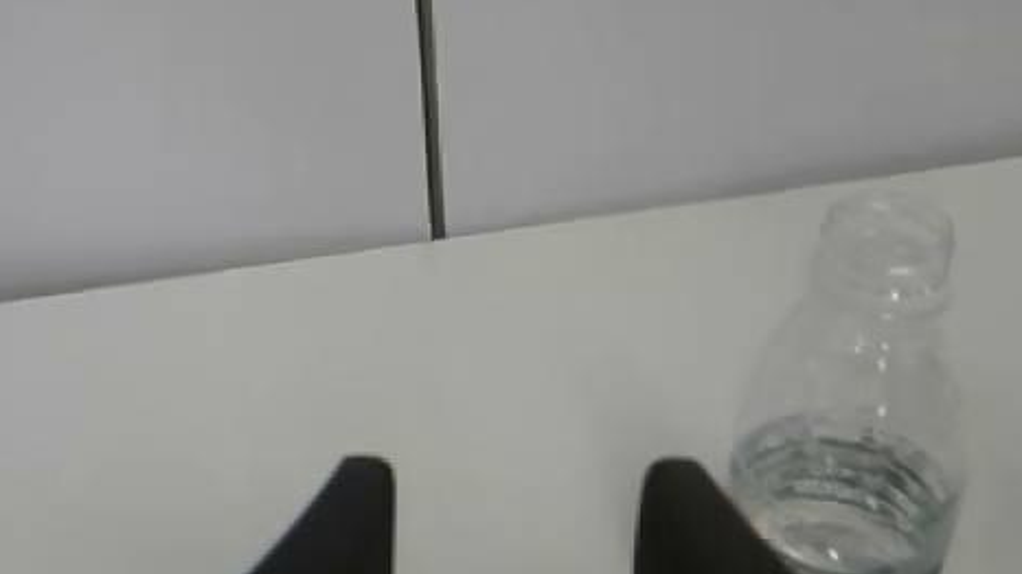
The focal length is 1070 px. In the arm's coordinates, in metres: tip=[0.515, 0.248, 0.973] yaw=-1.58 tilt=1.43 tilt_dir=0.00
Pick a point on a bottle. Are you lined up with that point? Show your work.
Bottle: at (858, 432)
Going straight down, the gripper lands: below the picture
Offset right in the picture: about 0.080 m
Offset up in the picture: about 0.123 m
Picture right, in the arm's axes = (cos(yaw), sin(yaw)) = (cos(-1.58), sin(-1.58)) = (-0.009, -1.000)
Picture up, in the arm's axes = (-sin(yaw), cos(yaw)) = (1.000, -0.009)
Move = offset right * picture right + offset up * picture up = 0.080 * (-0.009, -1.000) + 0.123 * (1.000, -0.009) = (0.122, -0.081) m
Goal = tip + move = (0.515, 0.248) + (0.122, -0.081) = (0.637, 0.167) m
Length of the move = sqrt(0.122^2 + (-0.081)^2) = 0.146 m
Lined up (within 0.02 m)? 0.146 >= 0.02, so no
